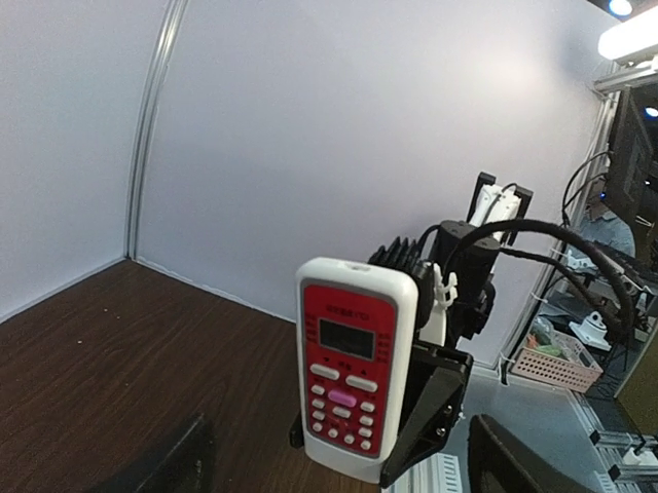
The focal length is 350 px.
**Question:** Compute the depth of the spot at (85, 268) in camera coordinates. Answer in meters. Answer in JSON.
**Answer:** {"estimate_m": 0.665}

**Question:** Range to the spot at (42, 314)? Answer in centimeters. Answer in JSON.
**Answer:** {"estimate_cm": 48.6}

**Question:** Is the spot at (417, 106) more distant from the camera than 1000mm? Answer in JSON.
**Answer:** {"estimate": false}

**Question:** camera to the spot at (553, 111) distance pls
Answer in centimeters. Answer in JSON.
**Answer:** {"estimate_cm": 59.7}

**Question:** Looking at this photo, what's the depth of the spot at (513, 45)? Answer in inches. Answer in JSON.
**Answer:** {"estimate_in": 22.6}

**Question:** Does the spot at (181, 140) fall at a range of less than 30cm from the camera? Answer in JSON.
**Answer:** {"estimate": false}

